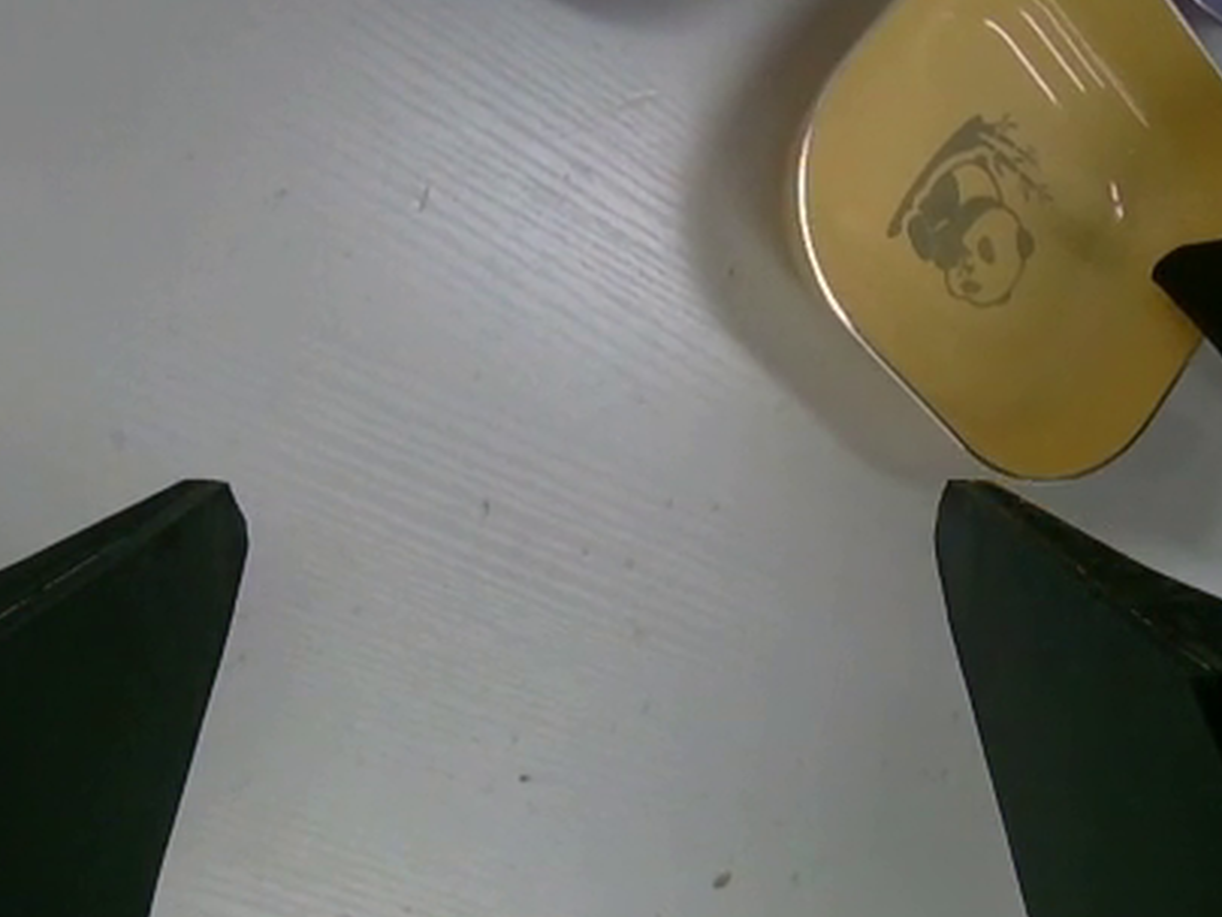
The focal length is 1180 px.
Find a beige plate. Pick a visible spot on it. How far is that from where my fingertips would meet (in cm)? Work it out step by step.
Where the fingertips would meet: pixel (583, 505), depth ≈ 14.9 cm
Beige plate: pixel (1027, 134), depth ≈ 35.5 cm
Ahead = object depth − fingertip depth = 35.5 − 14.9 = 20.6 cm
Right of the fingertips ≈ 12.6 cm
Down from the fingertips ≈ -8.9 cm
Straight-line distance = √(ahead² + right² + down²) = √(20.6² + 12.6² + (-8.9)²) = 25.7 cm
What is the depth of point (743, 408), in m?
0.326
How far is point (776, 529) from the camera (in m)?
0.332
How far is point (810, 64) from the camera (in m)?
0.329
